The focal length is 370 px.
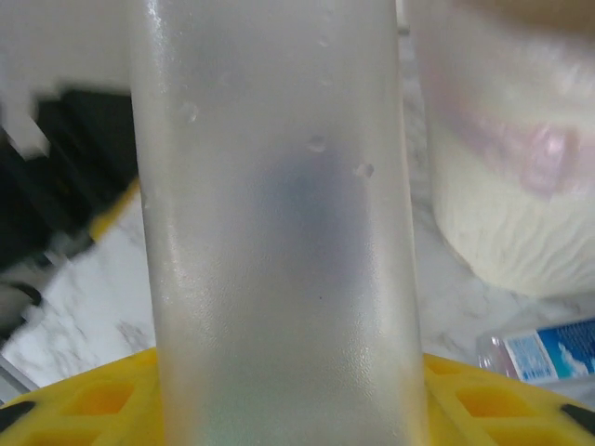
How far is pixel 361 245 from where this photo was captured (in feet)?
0.239

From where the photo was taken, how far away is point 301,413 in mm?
70

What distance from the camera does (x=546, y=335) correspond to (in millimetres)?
308

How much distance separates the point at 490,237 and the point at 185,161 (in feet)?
0.955

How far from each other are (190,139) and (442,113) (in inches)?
8.01

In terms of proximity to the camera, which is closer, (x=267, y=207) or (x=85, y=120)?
(x=267, y=207)

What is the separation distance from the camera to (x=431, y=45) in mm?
196

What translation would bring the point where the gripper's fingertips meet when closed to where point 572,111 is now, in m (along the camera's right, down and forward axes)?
(0.112, -0.083, 0.056)

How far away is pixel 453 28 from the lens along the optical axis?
168 mm

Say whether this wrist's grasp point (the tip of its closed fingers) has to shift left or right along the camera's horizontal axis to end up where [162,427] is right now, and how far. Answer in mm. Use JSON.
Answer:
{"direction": "left", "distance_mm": 24}

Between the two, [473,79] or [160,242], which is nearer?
[160,242]

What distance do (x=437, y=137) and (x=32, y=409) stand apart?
27.4 centimetres

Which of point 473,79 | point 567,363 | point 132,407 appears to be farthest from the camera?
point 567,363

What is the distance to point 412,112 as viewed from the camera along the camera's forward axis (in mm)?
522

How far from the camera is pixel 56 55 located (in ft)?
1.787

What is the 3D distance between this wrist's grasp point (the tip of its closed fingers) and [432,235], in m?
0.375

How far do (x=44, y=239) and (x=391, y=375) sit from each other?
0.189 meters

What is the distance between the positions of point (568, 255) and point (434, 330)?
158 mm

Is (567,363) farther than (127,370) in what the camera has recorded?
Yes

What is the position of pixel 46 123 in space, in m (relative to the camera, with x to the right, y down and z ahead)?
(-0.123, -0.050, 0.177)

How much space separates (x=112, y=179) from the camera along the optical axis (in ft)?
0.606

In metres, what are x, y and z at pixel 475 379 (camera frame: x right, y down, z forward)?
(0.036, 0.031, 0.073)

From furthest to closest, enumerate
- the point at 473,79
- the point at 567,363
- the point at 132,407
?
the point at 567,363 → the point at 473,79 → the point at 132,407

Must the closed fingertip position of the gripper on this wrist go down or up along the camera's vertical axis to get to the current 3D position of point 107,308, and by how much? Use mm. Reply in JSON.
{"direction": "down", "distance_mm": 81}

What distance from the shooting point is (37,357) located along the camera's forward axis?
50.7cm

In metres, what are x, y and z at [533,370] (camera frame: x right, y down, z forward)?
(0.196, 0.120, 0.301)
